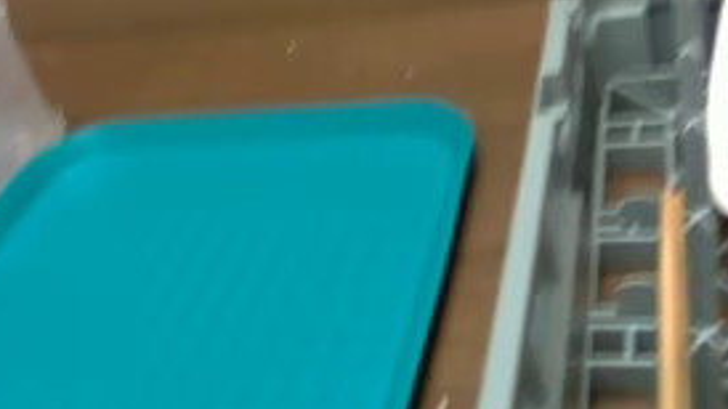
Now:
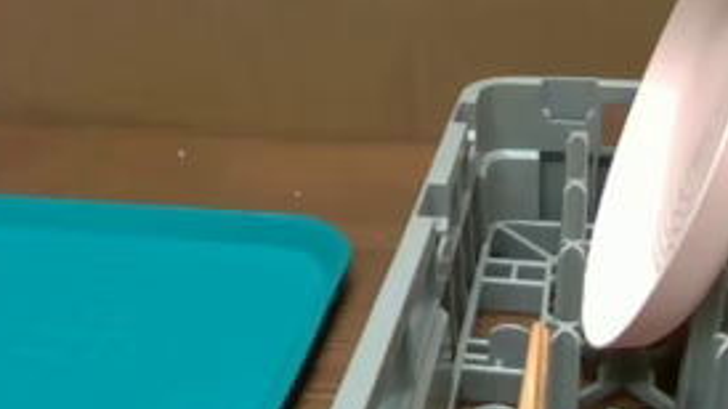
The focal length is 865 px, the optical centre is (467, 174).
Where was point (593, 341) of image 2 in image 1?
[726, 209]
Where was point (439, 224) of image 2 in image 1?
[560, 111]
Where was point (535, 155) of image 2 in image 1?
[641, 10]
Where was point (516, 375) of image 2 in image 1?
[651, 244]
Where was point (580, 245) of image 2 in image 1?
[700, 120]
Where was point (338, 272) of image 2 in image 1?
[465, 152]
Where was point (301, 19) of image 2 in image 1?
out of view
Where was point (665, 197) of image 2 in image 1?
out of view
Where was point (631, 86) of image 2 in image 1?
out of view
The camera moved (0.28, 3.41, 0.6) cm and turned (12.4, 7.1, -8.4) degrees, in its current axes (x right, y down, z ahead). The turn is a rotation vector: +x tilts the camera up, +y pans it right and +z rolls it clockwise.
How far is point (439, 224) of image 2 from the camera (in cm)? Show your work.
Same point in image 1: (560, 111)
Lens distortion: small
Without the rotation = (560, 111) rotated by (-12.4, -7.1, 8.4) degrees = (447, 305)
Shift in y = 305 - 224 = 81 px
Pixels from centre = 305 - 174 = 131 px
Depth = (focal length * move down - pixels from centre * move ahead) / shift = (865 * 3.41 - 131 * 0.6) / 81 = (2949.65 - 78.6) / 81 = 2871.05 / 81 = 35.4 cm
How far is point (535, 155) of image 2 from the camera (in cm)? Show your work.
Same point in image 1: (641, 10)
Lens distortion: small
Without the rotation = (641, 10) rotated by (-12.4, -7.1, 8.4) degrees = (538, 218)
Shift in y = 218 - 155 = 63 px
Pixels from centre = 218 - 174 = 44 px
Depth = (focal length * move down - pixels from centre * move ahead) / shift = (865 * 3.41 - 44 * 0.6) / 63 = (2949.65 - 26.4) / 63 = 2923.25 / 63 = 46.4 cm
